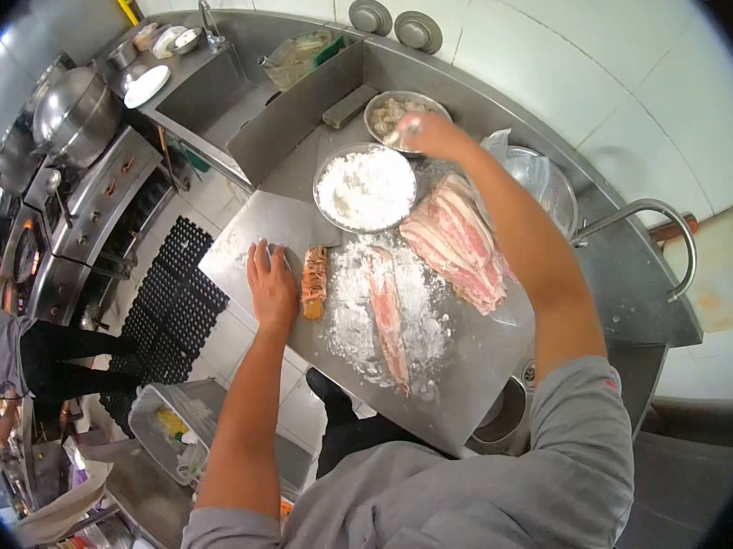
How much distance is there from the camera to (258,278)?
0.446 metres

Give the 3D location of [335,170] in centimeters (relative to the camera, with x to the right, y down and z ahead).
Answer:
(-5.1, -17.5, 45.2)

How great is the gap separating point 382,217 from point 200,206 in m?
1.429

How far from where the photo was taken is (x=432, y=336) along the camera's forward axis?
18.64 inches

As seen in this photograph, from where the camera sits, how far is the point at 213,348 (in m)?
1.248

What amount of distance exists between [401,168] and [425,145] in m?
0.109

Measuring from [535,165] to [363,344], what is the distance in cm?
46.6

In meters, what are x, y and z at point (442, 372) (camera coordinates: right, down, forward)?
(0.134, 0.172, 0.462)

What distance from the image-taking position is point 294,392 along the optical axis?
123.1cm

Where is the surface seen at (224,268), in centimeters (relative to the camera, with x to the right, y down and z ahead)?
(-26.9, -1.2, 48.8)

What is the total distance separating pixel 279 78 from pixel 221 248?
397 mm

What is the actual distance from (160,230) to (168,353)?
742 millimetres

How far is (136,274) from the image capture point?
1306 millimetres

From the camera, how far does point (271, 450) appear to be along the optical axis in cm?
27.5

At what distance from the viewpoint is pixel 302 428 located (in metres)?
1.164

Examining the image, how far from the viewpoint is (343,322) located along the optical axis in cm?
47.3

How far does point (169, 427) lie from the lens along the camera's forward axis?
0.847m

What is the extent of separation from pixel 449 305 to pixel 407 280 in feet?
0.292
